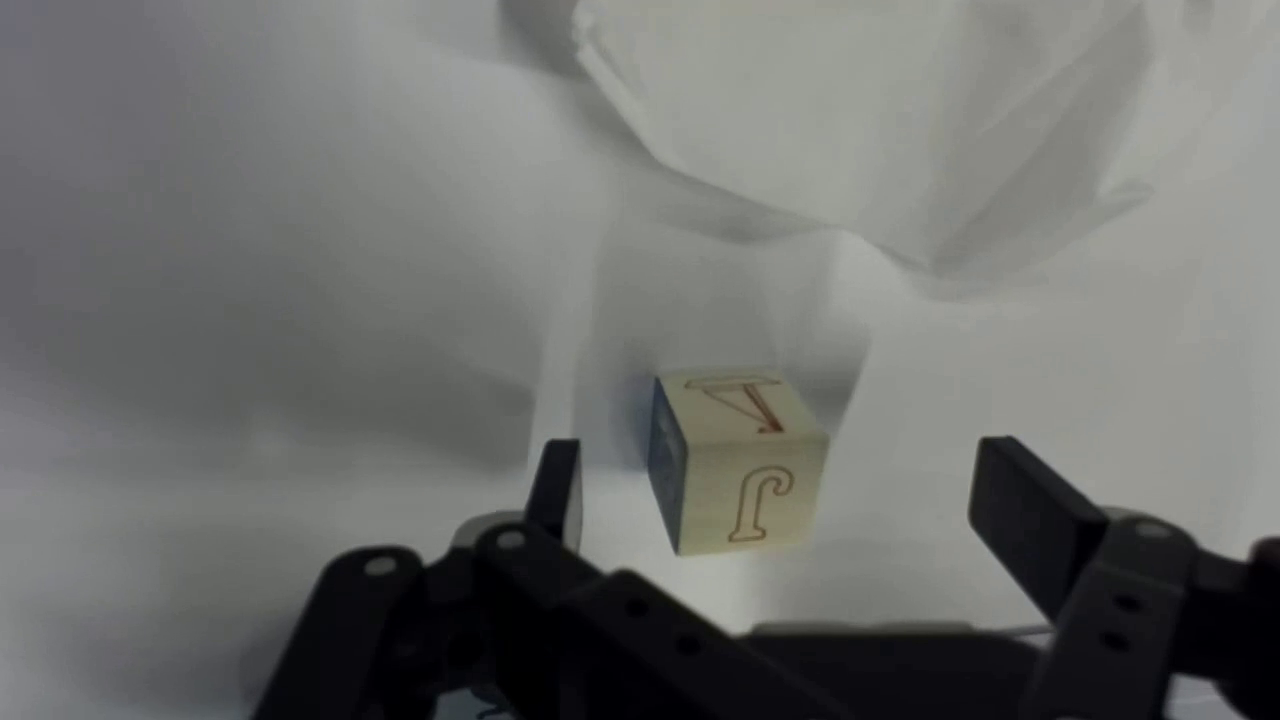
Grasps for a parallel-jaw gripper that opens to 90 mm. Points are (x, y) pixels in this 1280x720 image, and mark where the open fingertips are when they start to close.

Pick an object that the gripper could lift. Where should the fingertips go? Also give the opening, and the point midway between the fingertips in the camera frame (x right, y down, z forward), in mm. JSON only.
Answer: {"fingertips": [[584, 440], [829, 332]], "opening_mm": 60, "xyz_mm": [14, 5, 165]}

